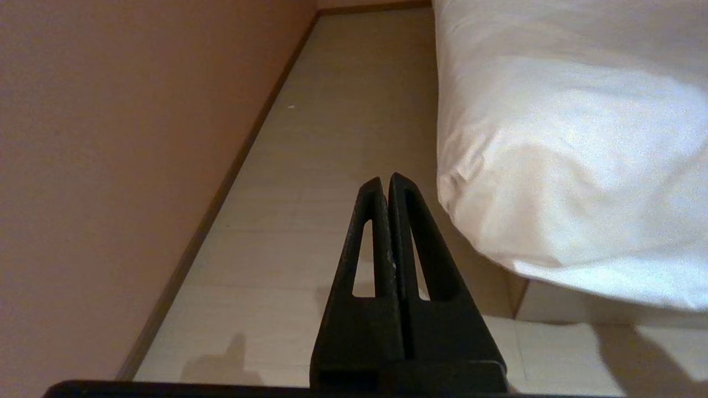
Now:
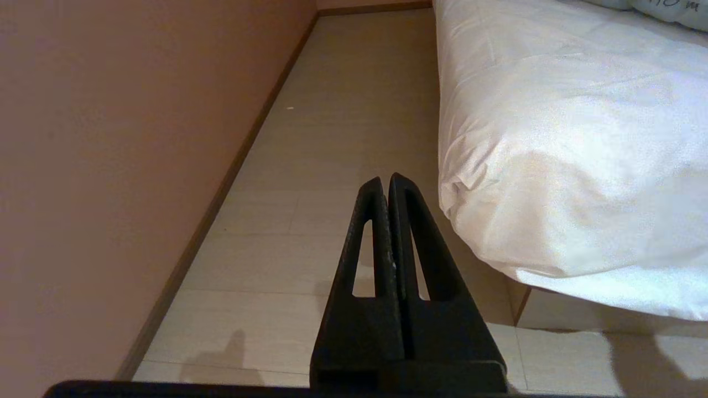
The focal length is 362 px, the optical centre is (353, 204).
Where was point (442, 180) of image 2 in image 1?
[441, 173]
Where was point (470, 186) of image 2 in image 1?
[467, 178]
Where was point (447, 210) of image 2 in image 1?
[445, 203]
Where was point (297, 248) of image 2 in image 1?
[298, 244]
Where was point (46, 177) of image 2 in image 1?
[52, 173]
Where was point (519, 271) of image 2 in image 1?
[516, 262]
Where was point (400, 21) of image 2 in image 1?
[400, 20]
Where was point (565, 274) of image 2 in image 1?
[561, 265]
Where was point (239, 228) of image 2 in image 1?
[241, 224]
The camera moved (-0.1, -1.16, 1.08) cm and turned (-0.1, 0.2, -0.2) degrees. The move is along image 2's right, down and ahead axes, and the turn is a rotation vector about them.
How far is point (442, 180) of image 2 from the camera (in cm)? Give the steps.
Match in image 1: (441, 173)
Lens distortion: small
Corrected for the turn = (441, 173) rotated by (0.1, -0.2, 0.2) degrees = (440, 173)
Disparity in y = 173 - 180 = -7 px, too small to triangulate
Estimated depth ~ 52.2 cm
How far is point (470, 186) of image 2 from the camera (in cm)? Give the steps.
Match in image 1: (467, 178)
Lens distortion: small
Corrected for the turn = (467, 178) rotated by (0.1, -0.2, 0.2) degrees = (466, 178)
Disparity in y = 178 - 186 = -8 px, too small to triangulate
Estimated depth ~ 46.7 cm
